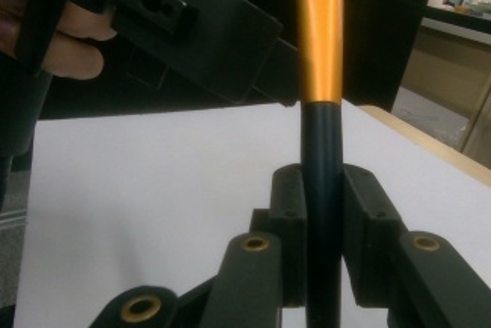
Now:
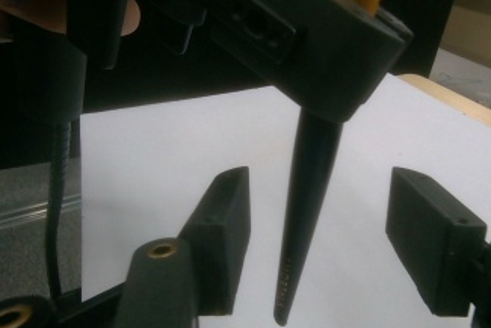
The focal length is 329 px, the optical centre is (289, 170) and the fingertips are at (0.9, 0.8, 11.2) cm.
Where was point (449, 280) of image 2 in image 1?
[370, 272]
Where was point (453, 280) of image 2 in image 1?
[374, 272]
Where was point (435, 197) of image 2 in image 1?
[366, 192]
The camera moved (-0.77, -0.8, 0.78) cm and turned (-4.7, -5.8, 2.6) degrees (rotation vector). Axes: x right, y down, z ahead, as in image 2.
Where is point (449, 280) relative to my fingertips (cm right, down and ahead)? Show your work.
Match in image 1: (370, 272)
Lens distortion: small
Corrected for the turn = (370, 272) rotated by (4.7, 5.8, -2.6) degrees = (408, 241)
Disparity in x = 408 - 449 = -41 px
Pixels from centre = 408 - 289 = 119 px
Depth = (focal length · move right - pixels from centre · move ahead) / disparity = (329 · (-0.77) - 119 · 0.78) / (-41) = (-253.33 - 92.82) / (-41) = -346.15 / (-41) = 8.4 cm
Right of the camera = (x - centre x) · depth / focal length = (449 - 289) · 8.4 / 329 = 4.1 cm
Down from the camera = (y - centre y) · depth / focal length = (280 - 170) · 8.4 / 329 = 2.8 cm
From the fingertips = (right, down, depth) - fingertips = (4.1, 2.8, 8.4) - (0.9, 0.8, 11.2) = (3.2, 2.0, -2.8) cm
Between the fingers? maybe
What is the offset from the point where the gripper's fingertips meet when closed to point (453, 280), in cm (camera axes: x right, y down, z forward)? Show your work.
Match in image 1: (374, 272)
Lens distortion: small
Corrected for the turn = (374, 272) rotated by (4.7, 5.8, -2.6) degrees = (412, 241)
Disparity in x = 412 - 453 = -41 px
Pixels from centre = 412 - 289 = 123 px
Depth = (focal length · move right - pixels from centre · move ahead) / disparity = (329 · (-0.77) - 123 · 0.78) / (-41) = (-253.33 - 95.94) / (-41) = -349.27 / (-41) = 8.5 cm
Right of the camera = (x - centre x) · depth / focal length = (453 - 289) · 8.5 / 329 = 4.2 cm
Down from the camera = (y - centre y) · depth / focal length = (280 - 170) · 8.5 / 329 = 2.8 cm
From the fingertips = (right, down, depth) - fingertips = (4.2, 2.8, 8.5) - (0.9, 0.8, 11.2) = (3.3, 2.0, -2.7) cm
Between the fingers? maybe
